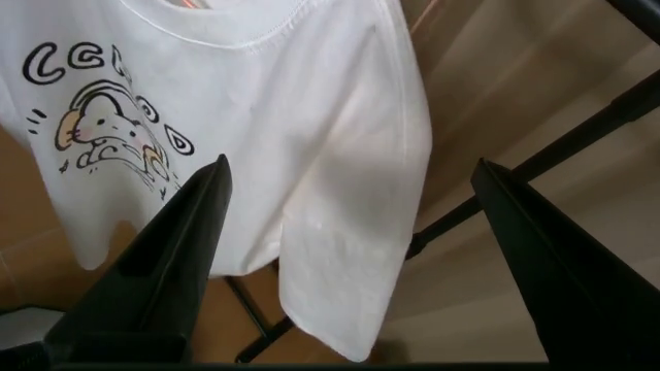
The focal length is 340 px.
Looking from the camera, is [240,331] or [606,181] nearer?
[606,181]

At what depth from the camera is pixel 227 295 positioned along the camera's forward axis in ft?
3.667

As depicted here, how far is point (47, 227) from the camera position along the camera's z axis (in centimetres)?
104.4

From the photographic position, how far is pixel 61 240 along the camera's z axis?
3.414ft

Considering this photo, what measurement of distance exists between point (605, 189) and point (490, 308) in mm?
377

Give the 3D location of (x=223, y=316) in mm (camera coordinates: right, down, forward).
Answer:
(-346, 423, 1084)

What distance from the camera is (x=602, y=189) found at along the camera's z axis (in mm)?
471

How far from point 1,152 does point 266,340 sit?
3.565ft

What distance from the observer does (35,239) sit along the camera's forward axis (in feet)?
3.337

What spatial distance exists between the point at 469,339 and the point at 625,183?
0.552 metres

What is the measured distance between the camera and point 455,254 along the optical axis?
0.764 meters

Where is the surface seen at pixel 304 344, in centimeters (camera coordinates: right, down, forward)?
(-8.3, 54.6, 115.2)

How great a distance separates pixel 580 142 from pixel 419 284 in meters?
0.688

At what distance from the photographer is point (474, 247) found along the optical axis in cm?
71.2

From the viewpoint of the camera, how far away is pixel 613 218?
47.2 cm

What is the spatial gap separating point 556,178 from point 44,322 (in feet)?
3.693

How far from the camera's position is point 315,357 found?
1137mm

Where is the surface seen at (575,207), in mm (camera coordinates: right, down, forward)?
(385, 31, 511)

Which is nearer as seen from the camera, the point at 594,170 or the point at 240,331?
the point at 594,170

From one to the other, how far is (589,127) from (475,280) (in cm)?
53.5
